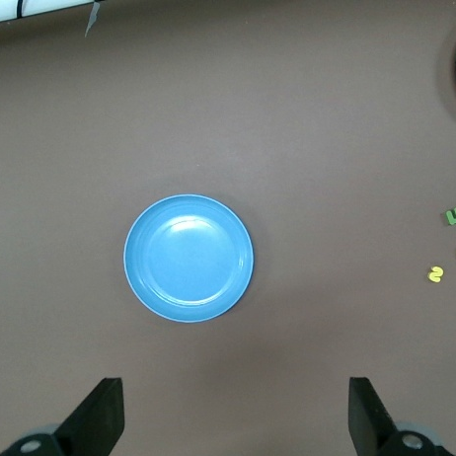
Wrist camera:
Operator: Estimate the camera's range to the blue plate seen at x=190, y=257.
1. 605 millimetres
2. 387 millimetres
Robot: 1
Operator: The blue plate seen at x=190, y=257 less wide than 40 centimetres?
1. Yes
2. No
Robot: 1
